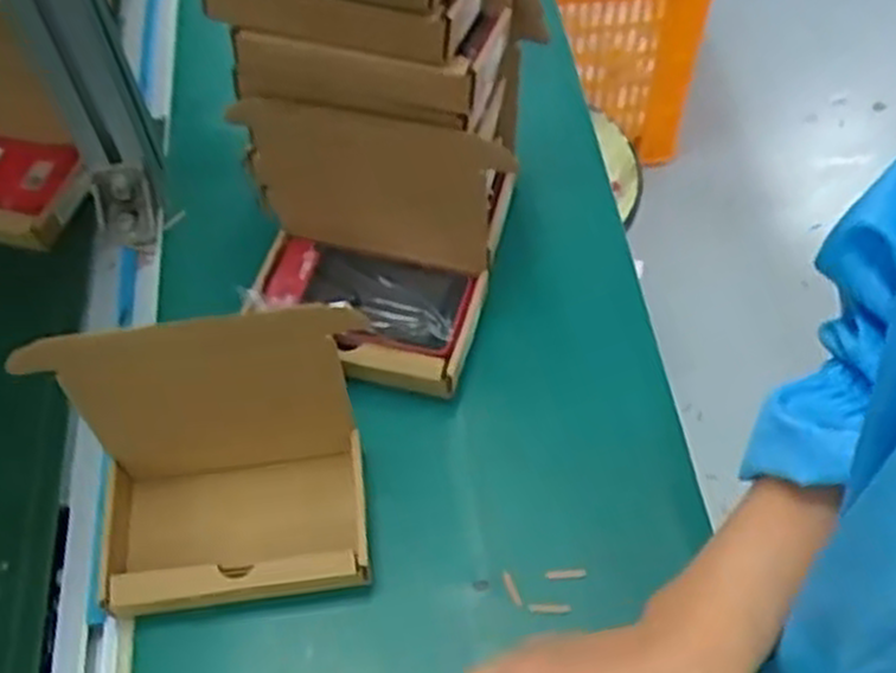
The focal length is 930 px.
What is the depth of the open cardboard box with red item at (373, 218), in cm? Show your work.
Endpoints: (371, 115), (371, 381)
Real size: about 14.7 cm
Apparent size = 381 - 115 = 266 px
Distance from the camera = focal length * real size / apparent size = 930 * 14.7 / 266 = 51.4 cm
